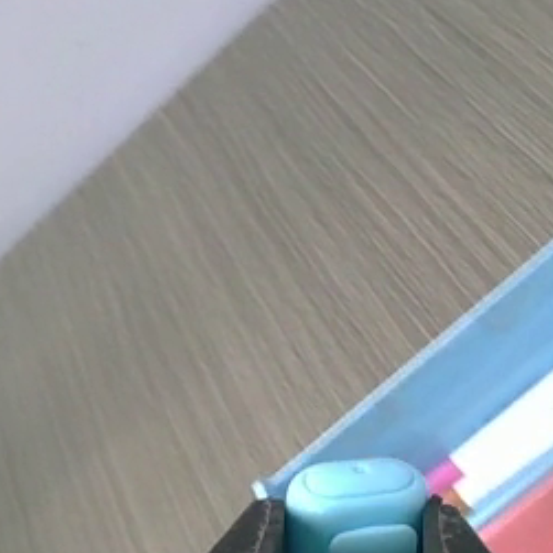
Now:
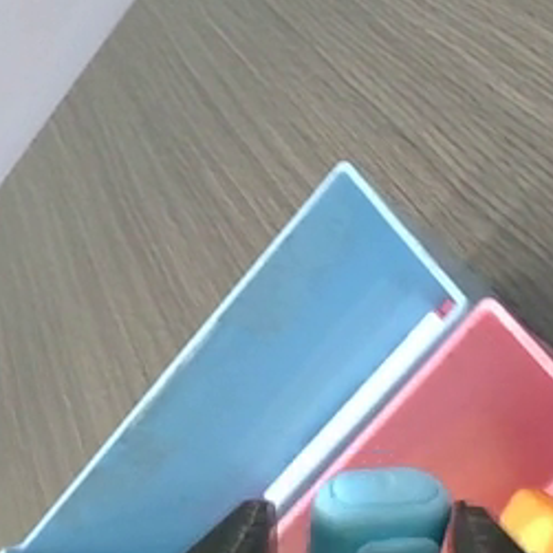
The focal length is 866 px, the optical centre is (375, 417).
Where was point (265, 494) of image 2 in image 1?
[452, 455]
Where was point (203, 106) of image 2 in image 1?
[345, 128]
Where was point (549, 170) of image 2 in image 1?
out of view
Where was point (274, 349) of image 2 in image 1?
[497, 344]
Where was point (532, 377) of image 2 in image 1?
out of view
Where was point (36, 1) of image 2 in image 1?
[167, 3]
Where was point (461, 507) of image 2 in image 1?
on the gripper
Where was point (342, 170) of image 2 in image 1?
out of view
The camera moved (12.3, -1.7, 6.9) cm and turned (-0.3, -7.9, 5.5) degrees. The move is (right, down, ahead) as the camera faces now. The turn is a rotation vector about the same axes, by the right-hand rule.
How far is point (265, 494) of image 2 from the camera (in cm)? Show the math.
In image 1: (452, 455)
Lens distortion: small
Corrected for the turn = (452, 455) rotated by (0.3, 7.9, -5.5) degrees = (578, 438)
Parallax in x = 578 - 265 = 313 px
Pixels from centre = 578 - 375 = 203 px
Depth = (focal length * move right - pixels from centre * move ahead) / parallax = (866 * 12.3 - 203 * 6.9) / 313 = (10651.8 - 1400.7) / 313 = 9251.1 / 313 = 29.6 cm
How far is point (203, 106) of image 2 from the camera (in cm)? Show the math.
In image 1: (345, 128)
Lens distortion: small
Corrected for the turn = (345, 128) rotated by (0.3, 7.9, -5.5) degrees = (437, 121)
Parallax in x = 437 - 203 = 234 px
Pixels from centre = 437 - 375 = 62 px
Depth = (focal length * move right - pixels from centre * move ahead) / parallax = (866 * 12.3 - 62 * 6.9) / 234 = (10651.8 - 427.8) / 234 = 10224 / 234 = 43.7 cm
